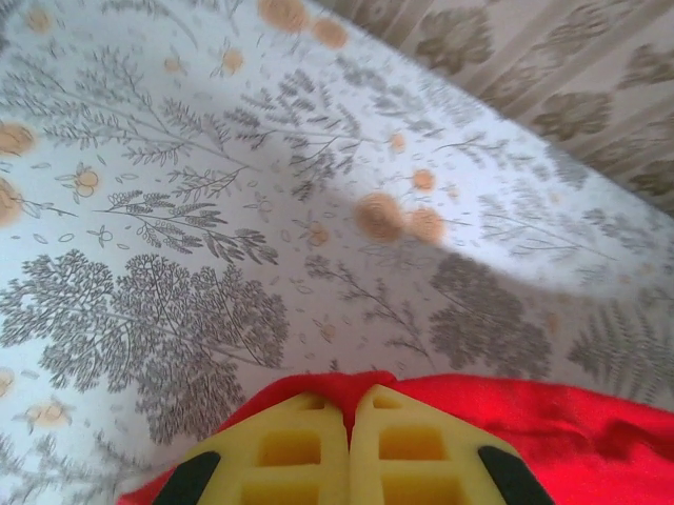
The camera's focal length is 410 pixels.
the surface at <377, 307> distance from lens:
293 mm
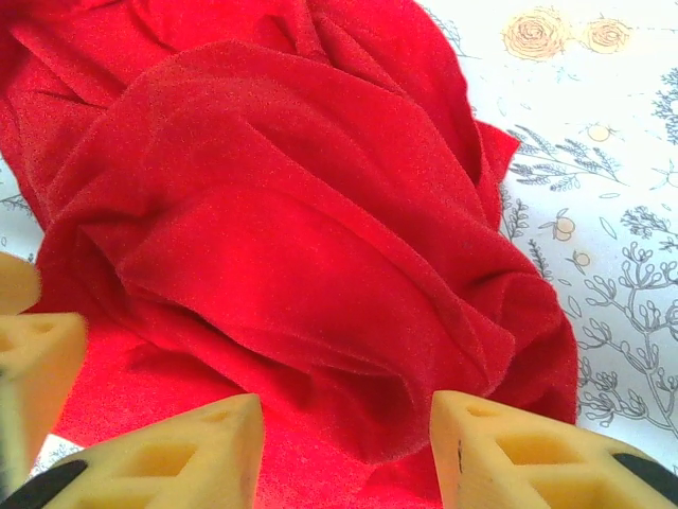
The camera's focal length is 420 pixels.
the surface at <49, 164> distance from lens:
247 mm
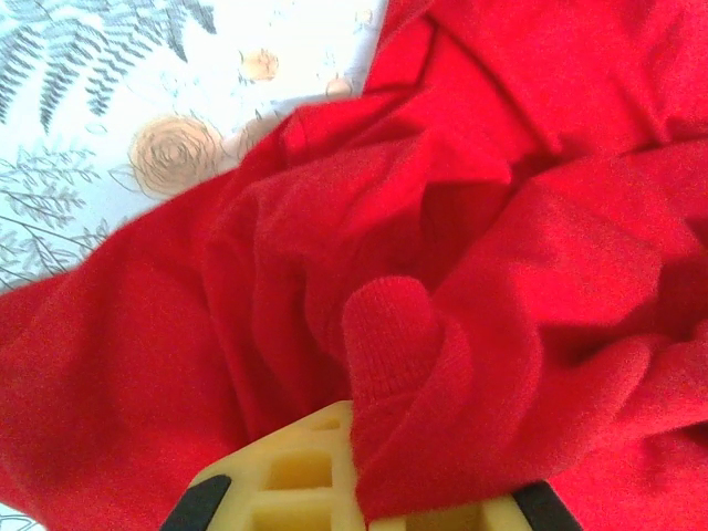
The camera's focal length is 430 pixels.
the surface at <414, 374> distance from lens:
77 mm
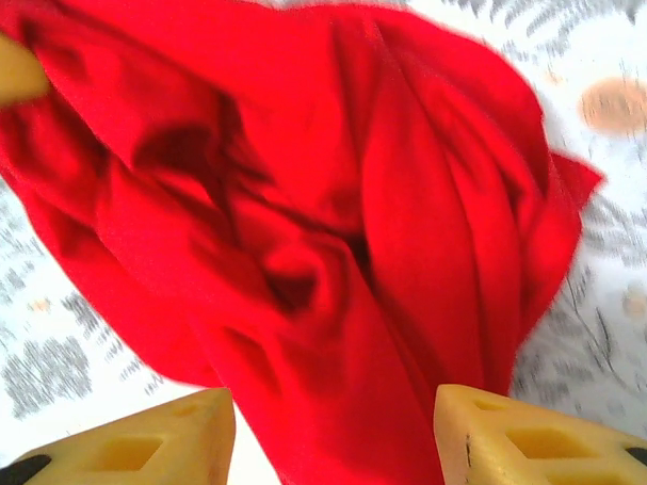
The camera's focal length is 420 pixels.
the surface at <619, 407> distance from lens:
195 mm
